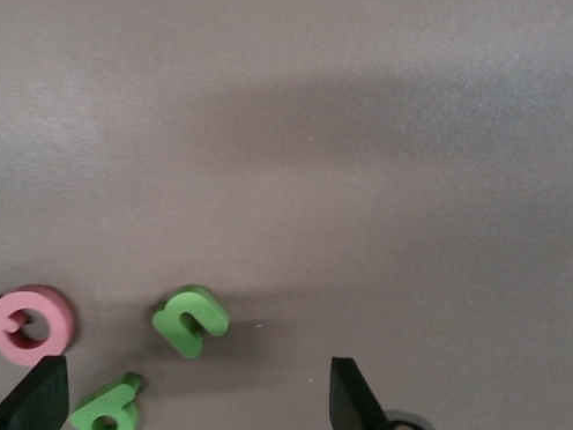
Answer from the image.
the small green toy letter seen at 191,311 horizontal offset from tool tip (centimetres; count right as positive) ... -0.4
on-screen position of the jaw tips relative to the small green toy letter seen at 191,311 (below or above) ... below
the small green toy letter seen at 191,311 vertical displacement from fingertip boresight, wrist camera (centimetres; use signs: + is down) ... -2.2
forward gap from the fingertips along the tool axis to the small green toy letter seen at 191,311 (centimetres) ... 1.4
